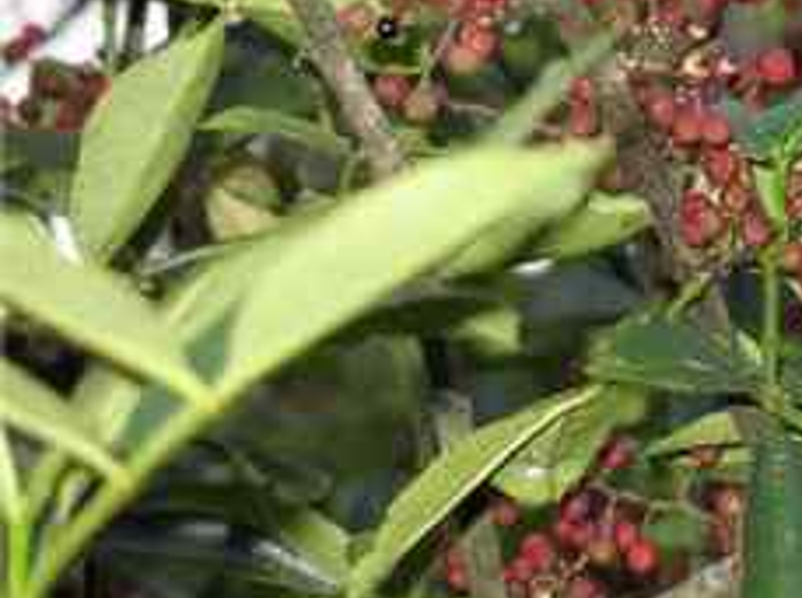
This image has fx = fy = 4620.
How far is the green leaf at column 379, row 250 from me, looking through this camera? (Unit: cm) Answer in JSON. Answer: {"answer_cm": 56.2}
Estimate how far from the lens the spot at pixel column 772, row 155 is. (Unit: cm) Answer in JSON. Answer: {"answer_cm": 79.4}
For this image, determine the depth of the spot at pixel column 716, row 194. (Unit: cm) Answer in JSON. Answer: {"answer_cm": 80.8}
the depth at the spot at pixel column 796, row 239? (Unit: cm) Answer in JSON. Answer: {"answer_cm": 80.9}
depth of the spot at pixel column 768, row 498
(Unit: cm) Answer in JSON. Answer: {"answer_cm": 76.4}
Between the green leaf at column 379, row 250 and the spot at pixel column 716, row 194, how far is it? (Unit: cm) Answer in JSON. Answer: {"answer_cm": 24.8}
